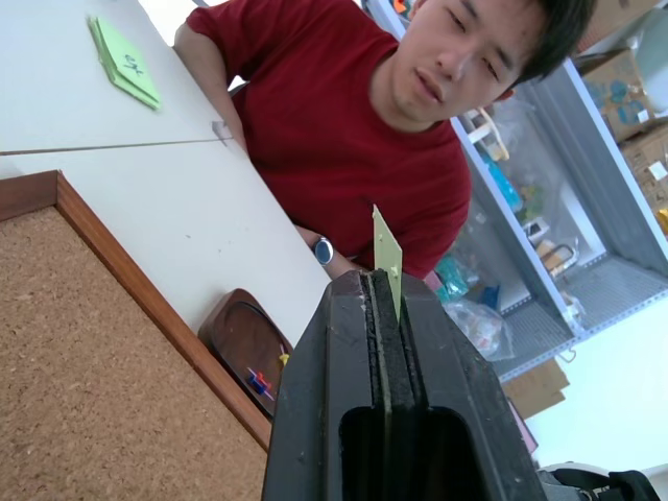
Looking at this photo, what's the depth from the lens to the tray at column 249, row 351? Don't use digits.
thirty-one centimetres
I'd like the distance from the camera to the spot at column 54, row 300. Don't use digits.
eighteen centimetres
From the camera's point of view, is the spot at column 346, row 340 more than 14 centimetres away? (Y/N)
N
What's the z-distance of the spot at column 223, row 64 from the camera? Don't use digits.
seventy-two centimetres
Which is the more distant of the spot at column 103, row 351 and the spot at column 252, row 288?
the spot at column 252, row 288
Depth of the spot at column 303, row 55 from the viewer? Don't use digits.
sixty-seven centimetres
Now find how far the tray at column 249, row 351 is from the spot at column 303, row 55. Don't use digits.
fifty-four centimetres
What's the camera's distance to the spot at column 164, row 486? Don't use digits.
eighteen centimetres
